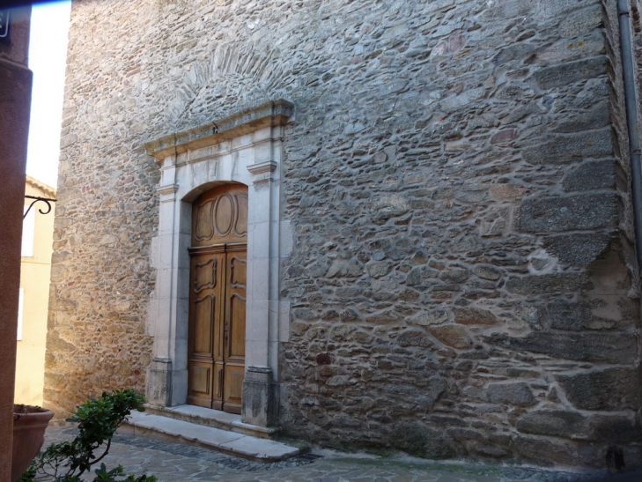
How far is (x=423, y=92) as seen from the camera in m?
4.47

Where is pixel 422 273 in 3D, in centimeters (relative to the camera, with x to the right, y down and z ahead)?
(83, 27, 429)

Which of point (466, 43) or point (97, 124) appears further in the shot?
point (97, 124)

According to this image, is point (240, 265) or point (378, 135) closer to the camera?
point (378, 135)

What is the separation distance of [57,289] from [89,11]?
444 cm

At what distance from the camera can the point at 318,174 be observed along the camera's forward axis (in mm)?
5094

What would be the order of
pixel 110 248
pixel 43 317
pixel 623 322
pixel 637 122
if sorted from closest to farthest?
pixel 623 322 < pixel 637 122 < pixel 110 248 < pixel 43 317

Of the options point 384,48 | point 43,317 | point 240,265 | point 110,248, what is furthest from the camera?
point 43,317

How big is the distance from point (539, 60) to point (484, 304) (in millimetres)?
1865

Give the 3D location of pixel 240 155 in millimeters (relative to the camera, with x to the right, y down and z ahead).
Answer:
(-888, -947, 5820)

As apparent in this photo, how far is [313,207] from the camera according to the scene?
5086 millimetres

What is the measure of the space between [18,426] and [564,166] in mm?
3748

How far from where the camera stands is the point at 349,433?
4551 millimetres

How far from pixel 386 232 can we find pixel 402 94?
1212 mm

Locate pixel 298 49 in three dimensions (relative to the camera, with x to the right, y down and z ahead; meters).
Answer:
(-0.23, -1.98, 5.45)

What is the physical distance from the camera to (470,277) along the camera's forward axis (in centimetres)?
403

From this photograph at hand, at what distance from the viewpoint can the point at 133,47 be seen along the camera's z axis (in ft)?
24.6

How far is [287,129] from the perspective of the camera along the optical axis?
542 centimetres

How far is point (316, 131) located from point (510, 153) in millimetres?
1940

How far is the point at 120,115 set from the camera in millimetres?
7568

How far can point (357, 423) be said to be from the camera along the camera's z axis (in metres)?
4.52

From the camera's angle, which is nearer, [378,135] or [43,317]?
[378,135]

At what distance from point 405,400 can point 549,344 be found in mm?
1234
